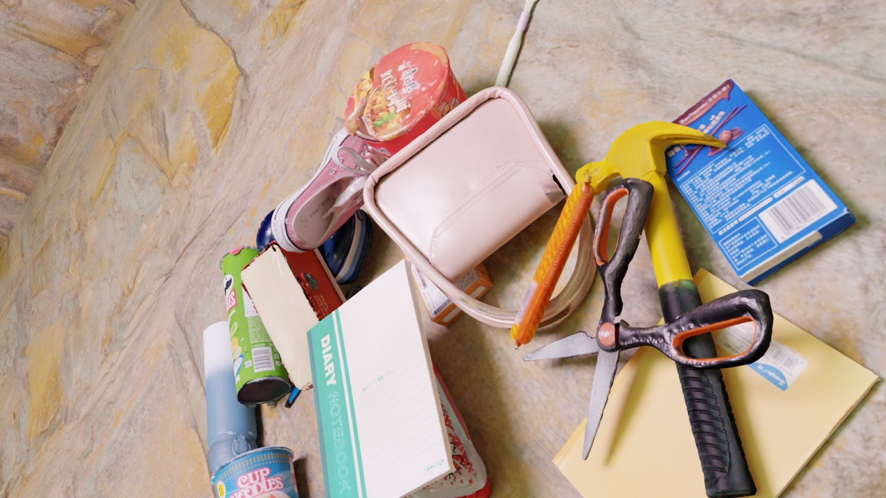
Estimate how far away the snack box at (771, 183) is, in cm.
50.4
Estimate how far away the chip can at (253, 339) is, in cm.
88.3
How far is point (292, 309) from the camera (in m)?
0.710
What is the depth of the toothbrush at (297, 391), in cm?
80.9
